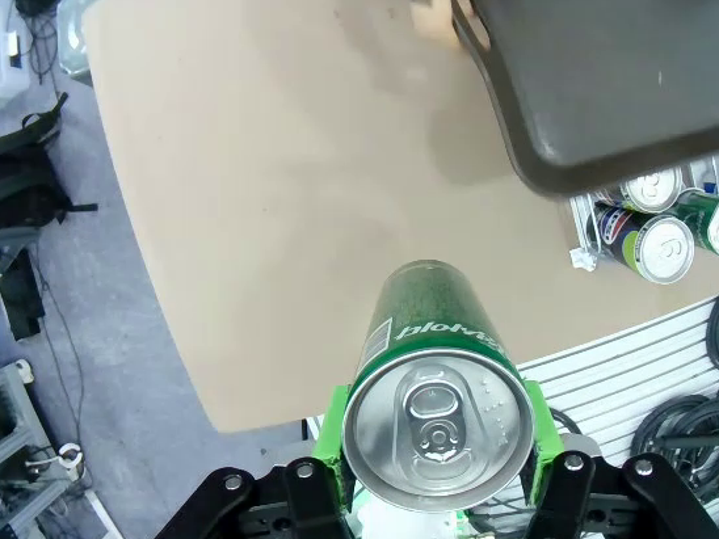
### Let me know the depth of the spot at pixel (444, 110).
0.464 m

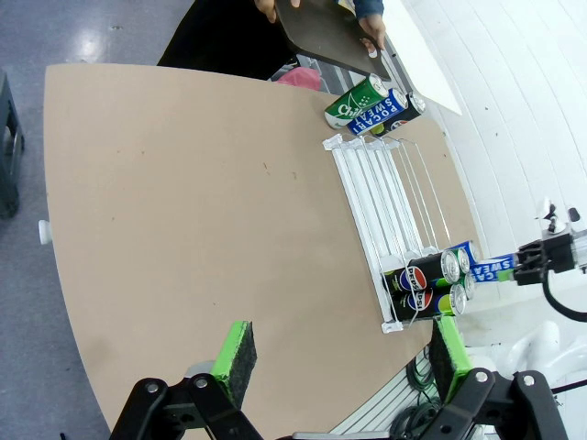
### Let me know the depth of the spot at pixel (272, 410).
0.397 m

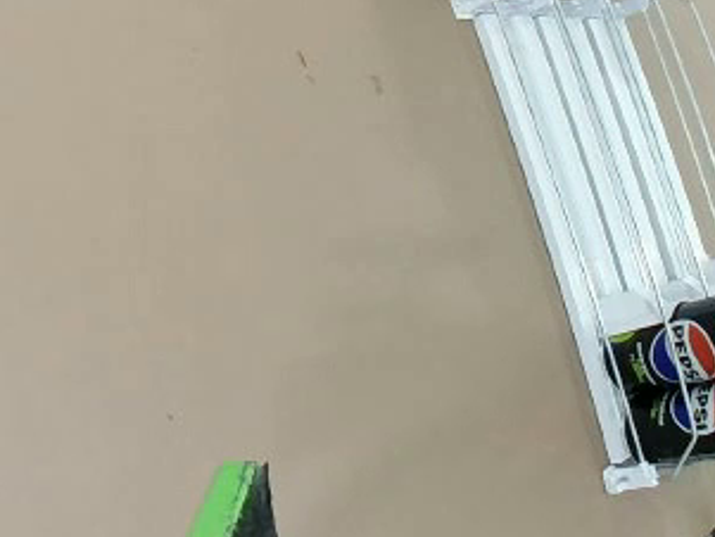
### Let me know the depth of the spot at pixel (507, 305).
0.564 m

